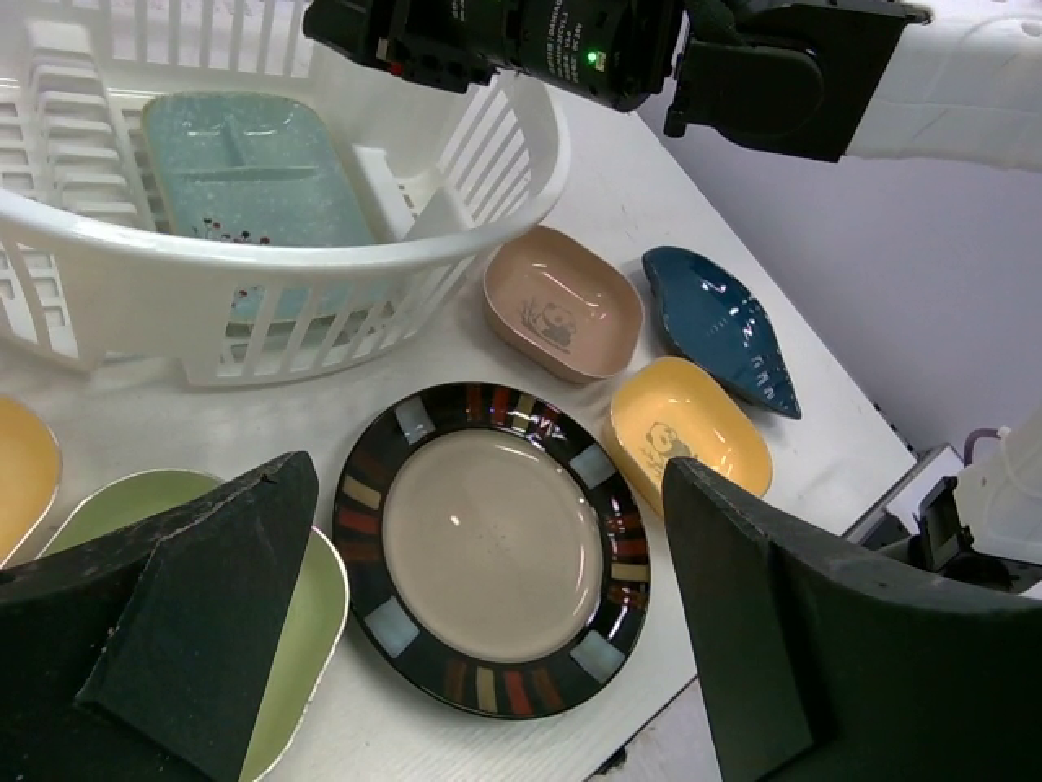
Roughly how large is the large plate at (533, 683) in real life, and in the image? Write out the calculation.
Actual size ≈ 21.8 cm
Edges: (446, 385), (539, 716)
Size in the image = √((539 − 446)² + (716 − 385)²) = 344 px
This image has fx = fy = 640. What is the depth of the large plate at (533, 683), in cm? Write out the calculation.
Depth = focal length × actual size / size in the image = 640 × 21.8 / 344 = 40.6 cm
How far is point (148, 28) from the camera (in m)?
0.459
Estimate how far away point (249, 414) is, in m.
0.404
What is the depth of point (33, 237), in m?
0.242
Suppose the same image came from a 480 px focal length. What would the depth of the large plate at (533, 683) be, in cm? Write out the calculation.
Depth = focal length × actual size / size in the image = 480 × 21.8 / 344 = 30.4 cm
